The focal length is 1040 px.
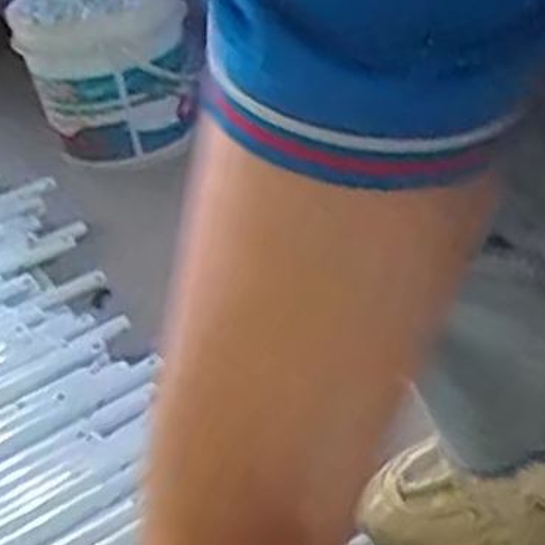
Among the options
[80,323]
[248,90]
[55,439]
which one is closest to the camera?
[248,90]

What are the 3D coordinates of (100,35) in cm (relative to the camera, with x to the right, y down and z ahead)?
(-21.4, -29.4, 132.8)

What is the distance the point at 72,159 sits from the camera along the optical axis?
1.302 m

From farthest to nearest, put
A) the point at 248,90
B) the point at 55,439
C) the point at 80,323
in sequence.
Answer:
the point at 80,323 > the point at 55,439 > the point at 248,90

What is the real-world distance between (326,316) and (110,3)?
3.760 feet

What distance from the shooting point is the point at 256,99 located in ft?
0.861

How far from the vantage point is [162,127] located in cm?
137.6

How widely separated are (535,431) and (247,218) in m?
0.323

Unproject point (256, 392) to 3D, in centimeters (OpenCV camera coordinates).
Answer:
(-0.4, 3.3, 28.5)

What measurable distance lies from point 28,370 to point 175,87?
586mm

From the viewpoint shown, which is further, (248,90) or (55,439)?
(55,439)

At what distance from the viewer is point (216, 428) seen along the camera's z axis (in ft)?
0.949

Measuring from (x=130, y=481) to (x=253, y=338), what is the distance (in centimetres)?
48.4

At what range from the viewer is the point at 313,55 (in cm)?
25.8

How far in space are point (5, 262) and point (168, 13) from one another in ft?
1.522

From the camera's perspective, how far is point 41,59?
4.221 feet

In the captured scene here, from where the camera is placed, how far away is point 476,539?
646 mm

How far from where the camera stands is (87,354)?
931 millimetres

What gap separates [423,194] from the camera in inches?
10.39

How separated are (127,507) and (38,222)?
557 mm

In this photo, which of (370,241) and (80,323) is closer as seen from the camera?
(370,241)

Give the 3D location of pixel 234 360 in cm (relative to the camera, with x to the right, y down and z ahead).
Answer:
(-1.1, 2.5, 29.1)
